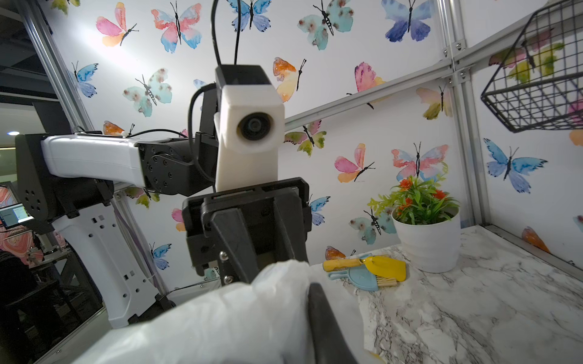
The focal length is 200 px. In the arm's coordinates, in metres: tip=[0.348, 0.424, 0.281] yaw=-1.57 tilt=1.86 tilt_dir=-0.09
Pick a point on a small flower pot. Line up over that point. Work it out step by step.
Small flower pot: at (432, 243)
Spot straight below the gripper: below the picture
Offset right in the picture ≈ 0.230 m
Offset up in the picture ≈ 0.293 m
Picture right, in the arm's axes = (cos(yaw), sin(yaw)) = (cos(-1.57), sin(-1.57)) = (0.001, -1.000)
Picture up, in the arm's axes = (-sin(yaw), cos(yaw)) = (1.000, 0.001)
Move = offset right · picture right + offset up · picture up = 0.230 · (0.001, -1.000) + 0.293 · (1.000, 0.001) = (0.293, -0.230) m
New position = tip + move = (0.348, 0.424) + (0.293, -0.230) = (0.641, 0.194) m
Distance to move = √(0.293² + (-0.230)²) = 0.372 m
Already lined up (within 0.02 m)? 0.372 ≥ 0.02, so no
